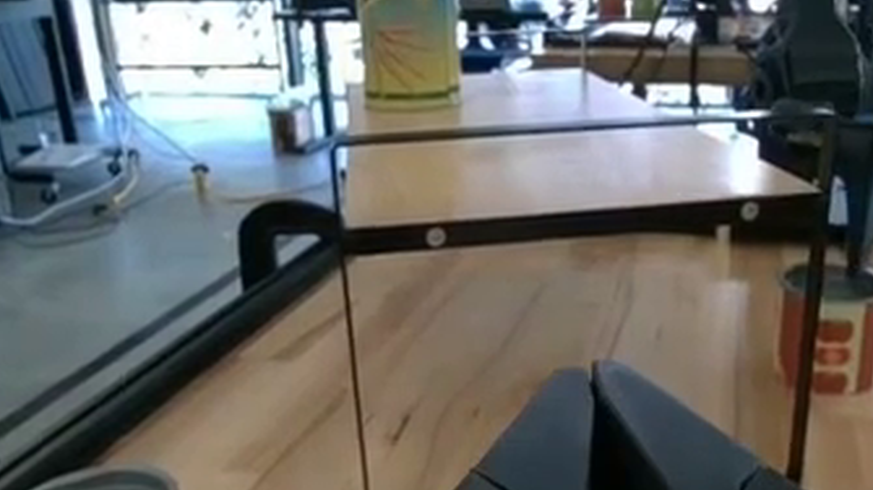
Query: What advance is still needed to bring the fingertips level with the red-white can in millimetres?
Result: ~344 millimetres.
Query: Does the end effector need a leftward or rightward shift to align with the red-white can?
Result: Right.
